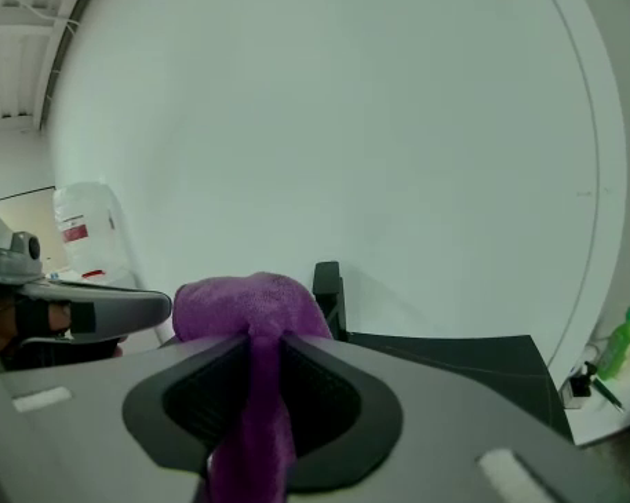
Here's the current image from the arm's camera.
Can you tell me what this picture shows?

A gripper holds a purple cloth in front of a large pale white surface, with another gripper-like device at the left, a clear plastic container behind it and a few small items at the right edge.

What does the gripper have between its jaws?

It is holding a soft, fuzzy cloth.

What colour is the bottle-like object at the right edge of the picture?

It is bright green.

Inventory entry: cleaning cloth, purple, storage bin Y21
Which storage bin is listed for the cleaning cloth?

The cleaning cloth is listed under storage bin Y21.

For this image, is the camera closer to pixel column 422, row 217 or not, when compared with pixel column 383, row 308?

yes

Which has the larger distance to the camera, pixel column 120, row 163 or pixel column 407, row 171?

pixel column 120, row 163

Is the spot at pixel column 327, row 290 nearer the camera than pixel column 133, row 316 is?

no

